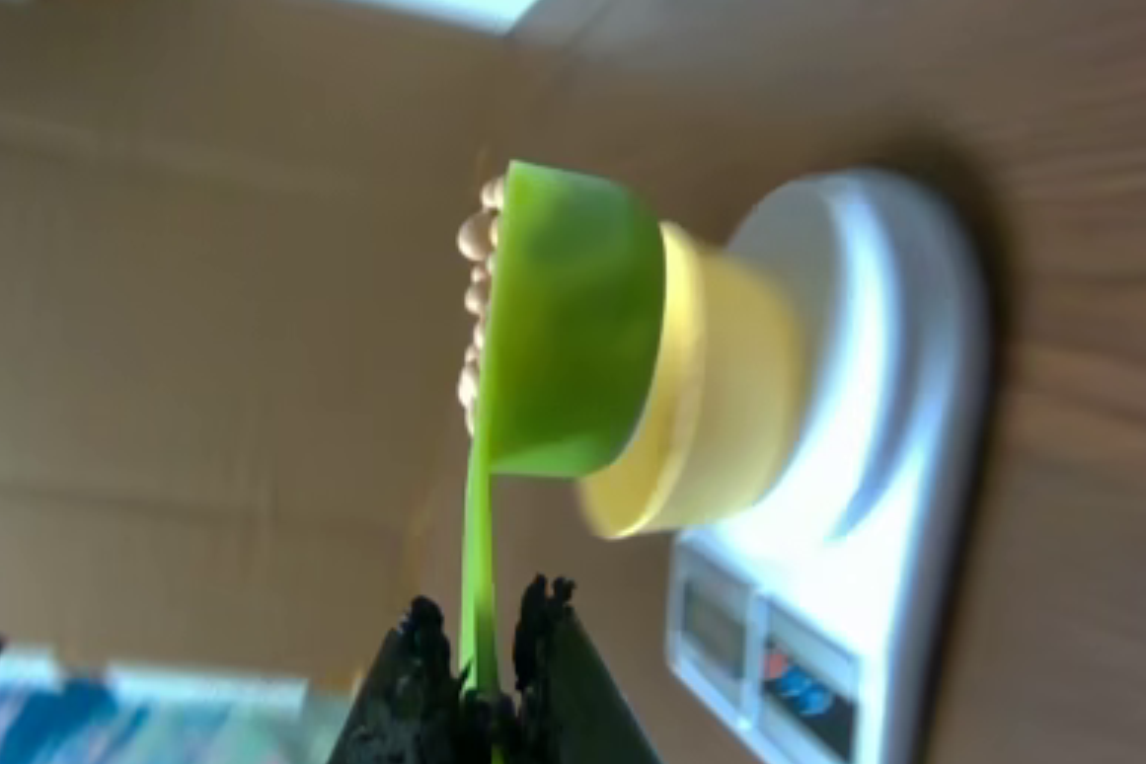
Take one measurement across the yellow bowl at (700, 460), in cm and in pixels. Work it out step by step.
Physical span ≈ 9.5 cm
Opposite edges: (666, 528), (749, 271)
Span in the image = sqrt((749 - 666)^2 + (528 - 271)^2) = 270 px
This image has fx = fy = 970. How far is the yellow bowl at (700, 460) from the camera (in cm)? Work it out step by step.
Depth = focal length * physical span / span in the image = 970 * 9.5 / 270 = 34.1 cm
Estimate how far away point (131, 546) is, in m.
1.103
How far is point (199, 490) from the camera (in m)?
1.111
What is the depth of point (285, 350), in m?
1.112
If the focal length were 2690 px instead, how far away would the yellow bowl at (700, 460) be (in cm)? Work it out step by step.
Depth = focal length * physical span / span in the image = 2690 * 9.5 / 270 = 94.6 cm
